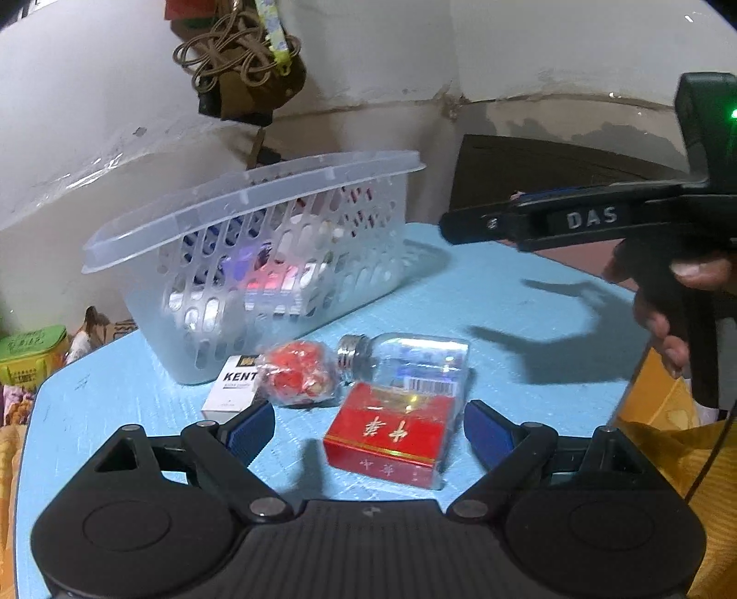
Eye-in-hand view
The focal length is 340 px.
### From this vantage point, how far off is the point at (301, 447)? No need to be exact. Reply in plain English.
Depth: 18 cm.

### closer one? the point at (300, 148) / the point at (435, 394)
Reply in plain English.
The closer one is the point at (435, 394).

### Please give distance of the point at (429, 228) from the point at (435, 394). No need to be exact. Reply in plain English.
Straight line: 36 cm.

### Looking at this photo, what's the depth of the point at (429, 228)? No need to be exact. Reply in plain English.
About 48 cm from the camera.

### Please tell me the depth of the point at (250, 228) as seen from the camera. No need to be exact. Reply in plain English.
It's about 20 cm away.

### How far from the camera would you say the point at (324, 317) is? No need to be exact. Reply in plain English.
28 cm.

